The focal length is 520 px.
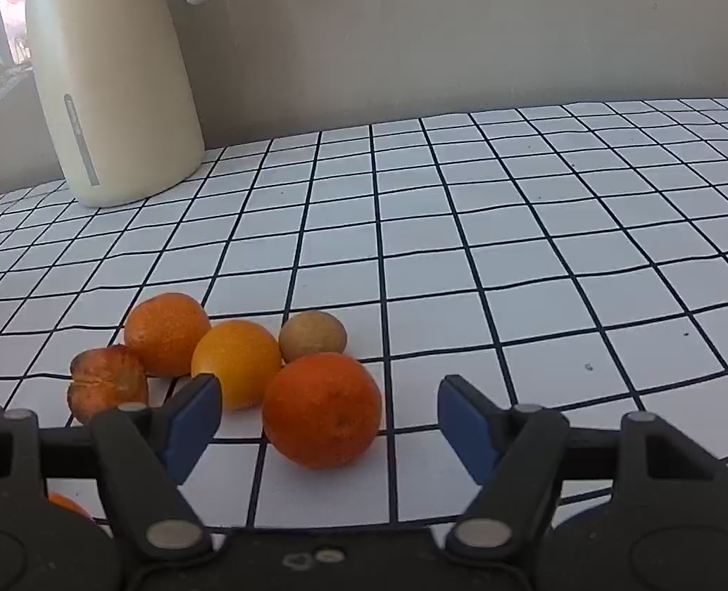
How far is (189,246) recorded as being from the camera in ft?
1.078

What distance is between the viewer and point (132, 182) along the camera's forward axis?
1.286 ft

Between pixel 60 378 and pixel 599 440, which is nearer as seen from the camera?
pixel 599 440

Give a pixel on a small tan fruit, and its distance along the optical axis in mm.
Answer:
[312, 337], 207 mm

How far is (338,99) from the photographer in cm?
48.9

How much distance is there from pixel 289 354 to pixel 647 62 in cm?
48.8

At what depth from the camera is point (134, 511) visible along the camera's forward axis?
0.197ft

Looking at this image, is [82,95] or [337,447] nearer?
[337,447]

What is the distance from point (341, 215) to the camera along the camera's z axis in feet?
1.091

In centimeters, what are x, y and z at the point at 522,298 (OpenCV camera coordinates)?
(7.4, 0.2, 23.9)

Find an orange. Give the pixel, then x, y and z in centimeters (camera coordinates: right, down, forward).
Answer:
(323, 409), at (-1.2, 3.5, 16.0)

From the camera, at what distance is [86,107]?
0.349m

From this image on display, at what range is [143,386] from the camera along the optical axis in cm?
20.2

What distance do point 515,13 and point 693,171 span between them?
233 millimetres

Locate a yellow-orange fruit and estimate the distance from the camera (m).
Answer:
(236, 364), 0.191 m

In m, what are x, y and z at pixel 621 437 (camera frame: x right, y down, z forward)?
(0.045, 0.025, 0.082)

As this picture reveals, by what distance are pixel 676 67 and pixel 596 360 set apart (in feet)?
1.444

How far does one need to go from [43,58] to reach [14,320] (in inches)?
8.62

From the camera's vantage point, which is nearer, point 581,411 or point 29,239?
point 581,411

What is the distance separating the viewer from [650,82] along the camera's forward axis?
0.466 meters
